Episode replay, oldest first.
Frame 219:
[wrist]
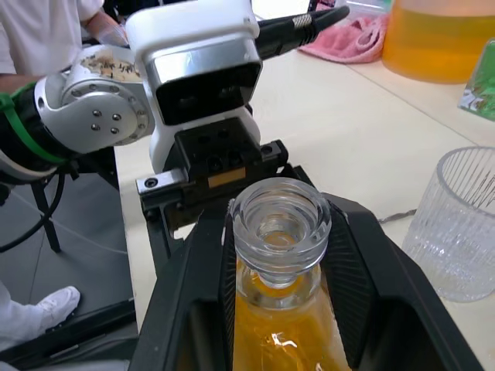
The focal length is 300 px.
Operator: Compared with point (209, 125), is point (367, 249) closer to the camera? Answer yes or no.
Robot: Yes.
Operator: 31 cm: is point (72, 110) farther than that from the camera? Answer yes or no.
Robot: No.
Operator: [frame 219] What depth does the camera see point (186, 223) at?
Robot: Roughly 14.4 cm.
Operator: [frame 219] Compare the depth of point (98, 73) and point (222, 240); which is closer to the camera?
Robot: Point (222, 240).
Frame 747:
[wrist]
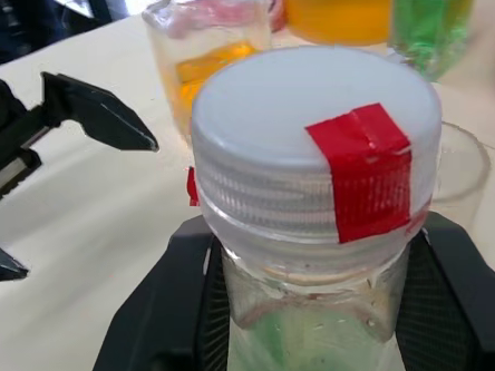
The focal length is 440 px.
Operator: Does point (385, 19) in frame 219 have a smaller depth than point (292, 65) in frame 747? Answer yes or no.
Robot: No.
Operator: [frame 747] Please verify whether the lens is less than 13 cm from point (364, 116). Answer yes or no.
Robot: Yes.
